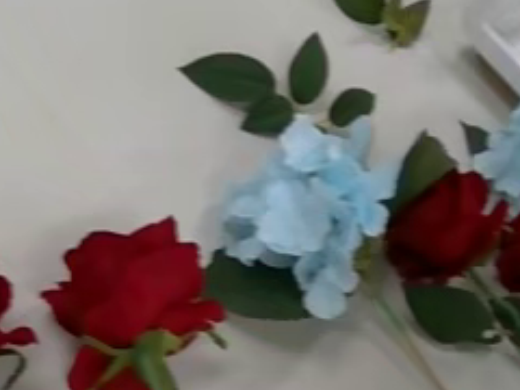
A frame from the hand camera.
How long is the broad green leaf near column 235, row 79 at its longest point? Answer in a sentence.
The real-world length of the broad green leaf near column 235, row 79 comes to approximately 2.3 inches.
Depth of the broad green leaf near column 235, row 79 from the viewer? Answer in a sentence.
The broad green leaf near column 235, row 79 has a depth from the camera of 25.0 inches.
